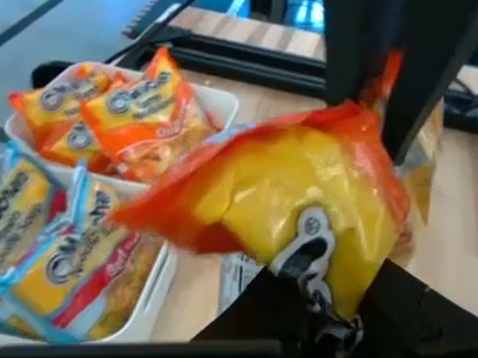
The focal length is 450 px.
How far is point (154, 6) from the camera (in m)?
2.656
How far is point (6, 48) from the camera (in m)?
2.178
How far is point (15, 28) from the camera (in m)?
2.325
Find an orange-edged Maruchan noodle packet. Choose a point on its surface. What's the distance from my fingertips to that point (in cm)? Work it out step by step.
Where the fingertips would meet: pixel (324, 254), depth: about 11.0 cm
Orange-edged Maruchan noodle packet: pixel (285, 192), depth: about 7.4 cm
Ahead = object depth - fingertip depth = 7.4 - 11.0 = -3.6 cm
Right of the fingertips: about -1.0 cm
Down from the fingertips: about -1.6 cm
Straight-line distance = sqrt(ahead^2 + right^2 + down^2) = sqrt((-3.6)^2 + (-1.0)^2 + (-1.6)^2) = 4.1 cm
